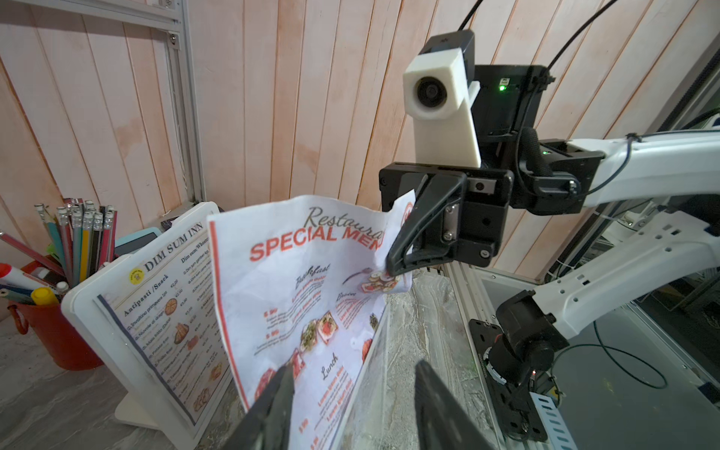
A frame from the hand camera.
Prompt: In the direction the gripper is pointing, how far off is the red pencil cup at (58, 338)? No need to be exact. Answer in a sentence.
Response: The along-axis distance from the fingertips to the red pencil cup at (58, 338) works out to 14 cm.

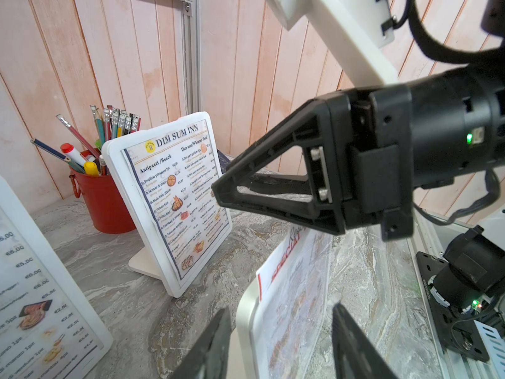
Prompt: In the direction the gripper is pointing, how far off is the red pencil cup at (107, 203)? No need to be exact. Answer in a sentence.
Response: The along-axis distance from the fingertips to the red pencil cup at (107, 203) works out to 24 cm.

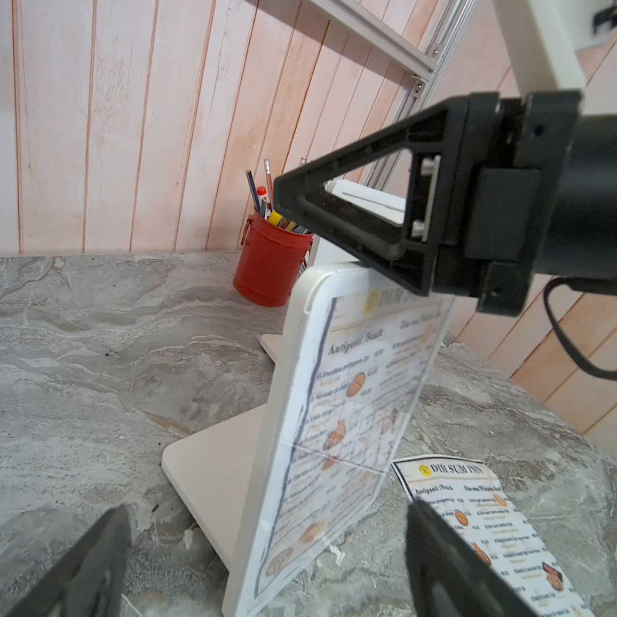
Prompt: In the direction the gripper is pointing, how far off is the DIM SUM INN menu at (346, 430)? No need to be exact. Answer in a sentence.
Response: The along-axis distance from the fingertips to the DIM SUM INN menu at (346, 430) works out to 9 cm.

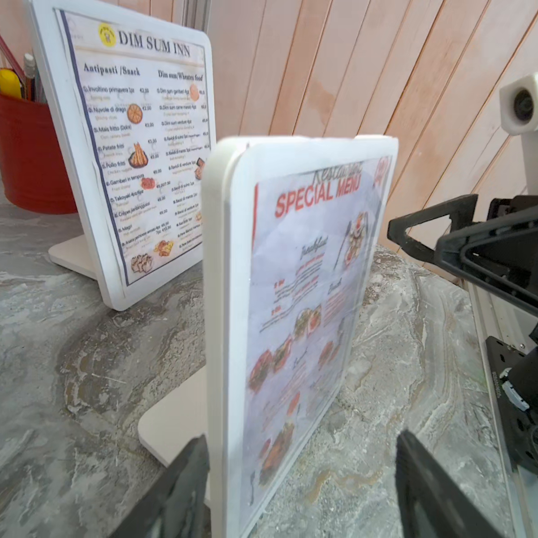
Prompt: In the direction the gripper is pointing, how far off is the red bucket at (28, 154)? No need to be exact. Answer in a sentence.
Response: The along-axis distance from the fingertips to the red bucket at (28, 154) works out to 27 cm.

